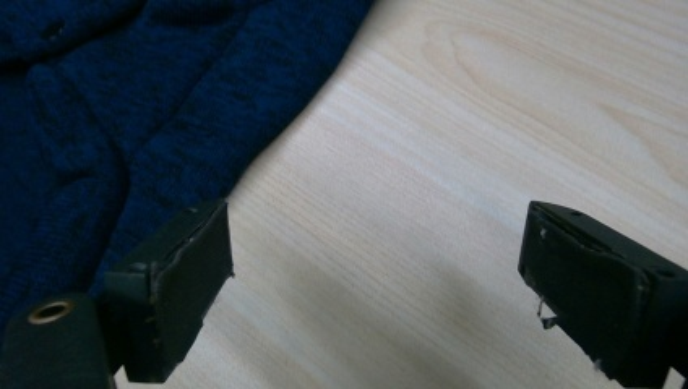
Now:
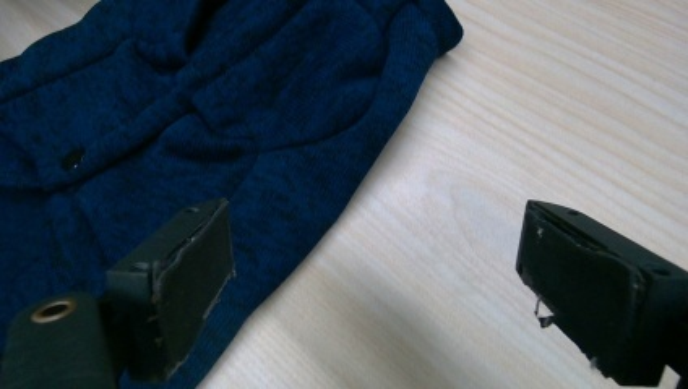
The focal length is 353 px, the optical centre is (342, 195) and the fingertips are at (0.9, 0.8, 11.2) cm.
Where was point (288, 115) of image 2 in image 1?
out of view
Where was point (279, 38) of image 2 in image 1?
out of view
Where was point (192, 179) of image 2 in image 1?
[181, 42]
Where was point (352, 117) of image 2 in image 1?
out of view
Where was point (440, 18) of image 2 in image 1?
out of view
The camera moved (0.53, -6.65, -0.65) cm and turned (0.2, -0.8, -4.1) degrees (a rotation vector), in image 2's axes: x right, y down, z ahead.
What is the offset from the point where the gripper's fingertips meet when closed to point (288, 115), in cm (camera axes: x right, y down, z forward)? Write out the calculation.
In image 1: out of view, so can't triangulate
Estimated depth ≈ 16.6 cm
Right of the camera = (x − centre x) × depth ÷ focal length = (288 − 342) × 16.6 ÷ 353 = -2.5 cm
Down from the camera = (y − centre y) × depth ÷ focal length = (115 − 195) × 16.6 ÷ 353 = -3.8 cm
From the fingertips = (right, down, depth) − fingertips = (-2.5, -3.8, 16.6) − (0.9, 0.8, 11.2) = (-3.4, -4.6, 5.4) cm
Between the fingers? no
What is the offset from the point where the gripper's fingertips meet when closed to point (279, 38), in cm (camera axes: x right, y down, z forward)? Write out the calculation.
In image 1: out of view, so can't triangulate
Estimated depth ≈ 16.8 cm
Right of the camera = (x − centre x) × depth ÷ focal length = (279 − 342) × 16.8 ÷ 353 = -3.0 cm
Down from the camera = (y − centre y) × depth ÷ focal length = (38 − 195) × 16.8 ÷ 353 = -7.5 cm
From the fingertips = (right, down, depth) − fingertips = (-3.0, -7.5, 16.8) − (0.9, 0.8, 11.2) = (-3.9, -8.3, 5.6) cm
Between the fingers? no
